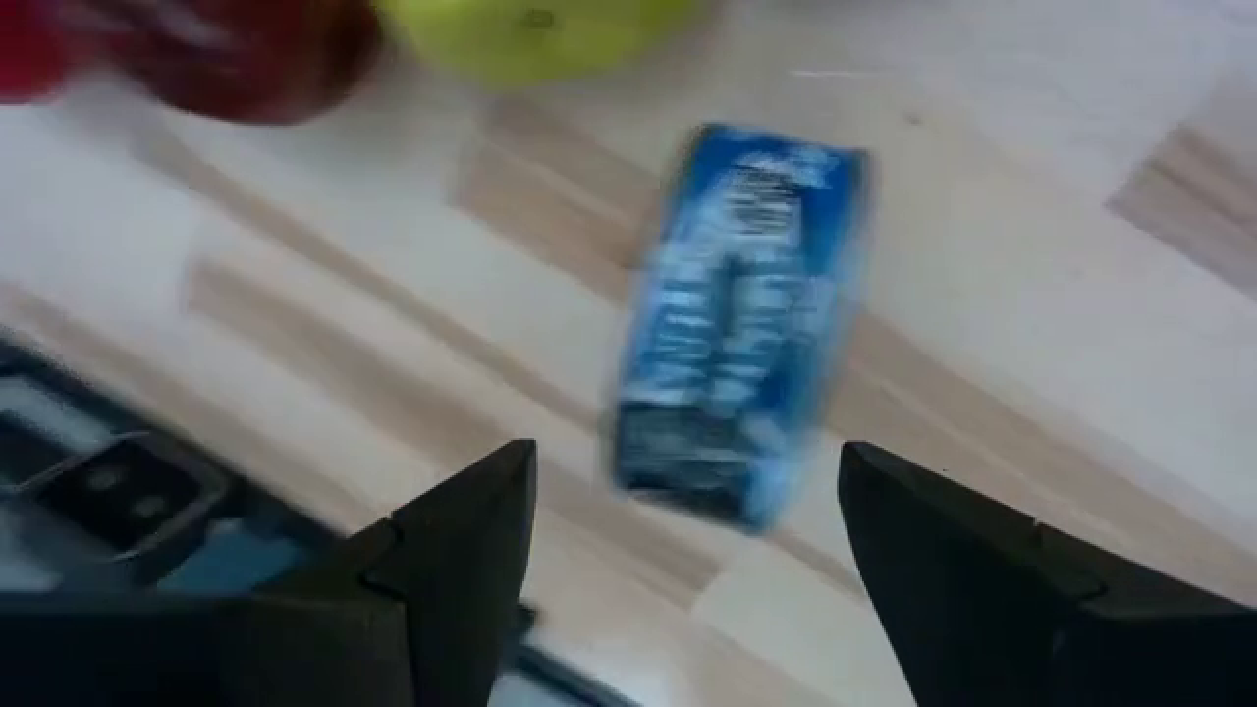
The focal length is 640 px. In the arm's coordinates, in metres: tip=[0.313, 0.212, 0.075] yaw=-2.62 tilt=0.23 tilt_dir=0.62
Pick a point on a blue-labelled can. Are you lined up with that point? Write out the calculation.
Blue-labelled can: at (737, 330)
Spot straight below the gripper: (691, 462)
Error right in the picture ~ 0.005 m
Error up in the picture ~ 0.023 m
Picture right, in the arm's axes = (cos(yaw), sin(yaw)) = (cos(-2.62), sin(-2.62)) = (-0.867, -0.498)
Picture up, in the arm's axes = (-sin(yaw), cos(yaw)) = (0.498, -0.867)
Move = error right * picture right + error up * picture up = 0.005 * (-0.867, -0.498) + 0.023 * (0.498, -0.867) = (0.007, -0.022) m
New position = tip + move = (0.313, 0.212) + (0.007, -0.022) = (0.320, 0.190) m
Distance to move = sqrt(0.007**2 + (-0.022)**2) = 0.023 m
Lined up (within 0.02 m)? 0.023 >= 0.02, so no
